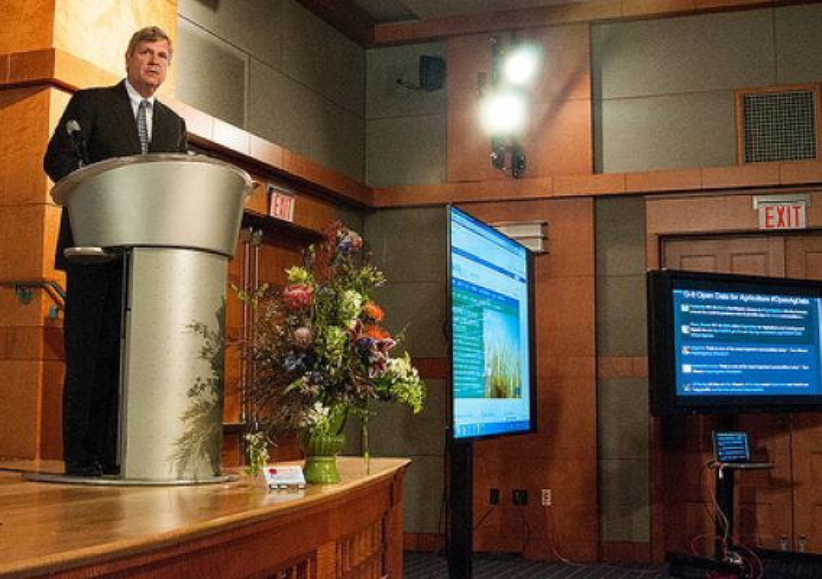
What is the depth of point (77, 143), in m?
2.873
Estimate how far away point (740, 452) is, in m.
5.359
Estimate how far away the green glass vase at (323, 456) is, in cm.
268.4
